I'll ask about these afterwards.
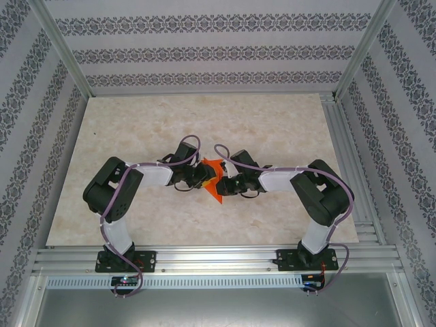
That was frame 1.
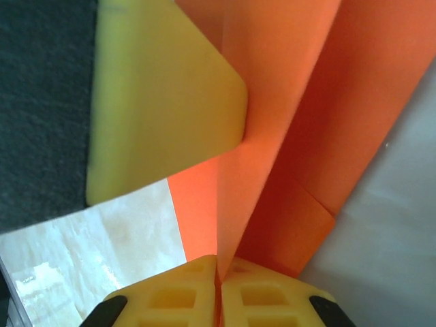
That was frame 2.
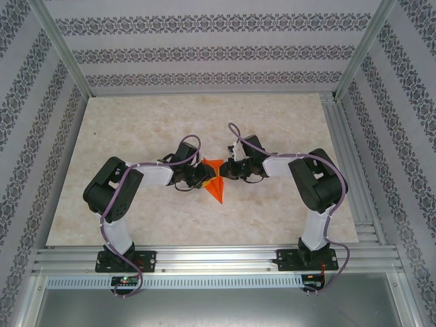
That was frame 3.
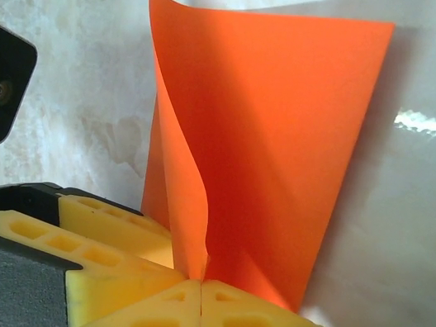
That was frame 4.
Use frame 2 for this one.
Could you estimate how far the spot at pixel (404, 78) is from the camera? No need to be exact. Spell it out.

six centimetres

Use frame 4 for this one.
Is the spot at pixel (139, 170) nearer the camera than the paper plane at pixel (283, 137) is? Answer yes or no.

no

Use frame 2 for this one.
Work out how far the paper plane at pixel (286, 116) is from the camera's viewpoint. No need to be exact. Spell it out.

six centimetres

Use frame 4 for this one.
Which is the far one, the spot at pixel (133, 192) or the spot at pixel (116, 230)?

the spot at pixel (133, 192)

